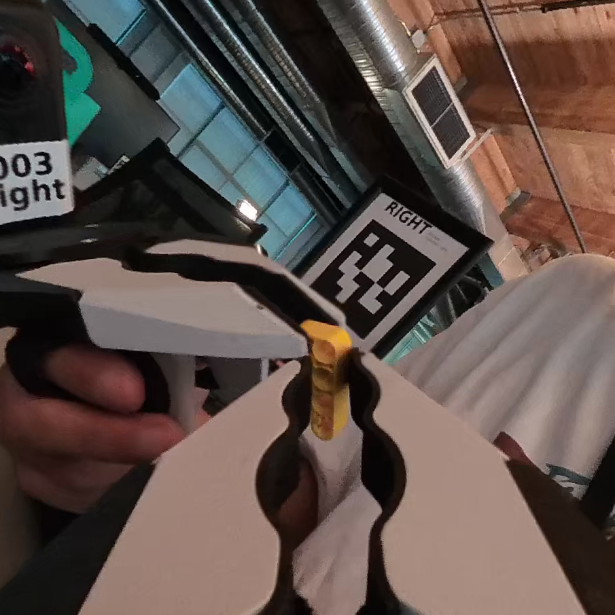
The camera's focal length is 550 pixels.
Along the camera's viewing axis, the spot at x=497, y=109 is 448.3 cm out.
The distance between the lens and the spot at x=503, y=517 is 7.7 cm.
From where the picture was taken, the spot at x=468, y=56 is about 476.5 cm away.
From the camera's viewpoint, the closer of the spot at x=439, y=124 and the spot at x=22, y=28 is the spot at x=22, y=28.
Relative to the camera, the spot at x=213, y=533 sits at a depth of 7.7 cm.
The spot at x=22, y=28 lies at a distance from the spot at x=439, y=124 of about 428.7 cm.
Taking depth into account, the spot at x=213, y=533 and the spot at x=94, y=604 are 1.8 cm apart.
